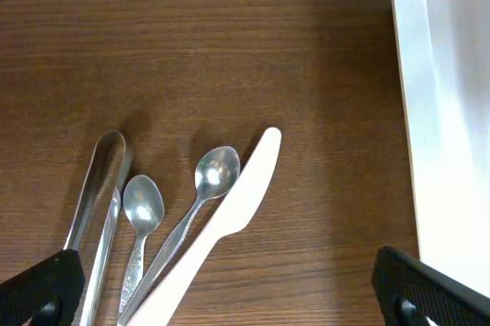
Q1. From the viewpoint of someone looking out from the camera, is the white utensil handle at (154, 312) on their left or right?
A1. left

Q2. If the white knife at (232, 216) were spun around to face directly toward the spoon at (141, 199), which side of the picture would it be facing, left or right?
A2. left

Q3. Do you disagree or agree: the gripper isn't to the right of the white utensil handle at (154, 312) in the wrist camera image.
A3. disagree

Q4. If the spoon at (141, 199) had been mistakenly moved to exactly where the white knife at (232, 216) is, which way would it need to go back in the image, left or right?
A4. left

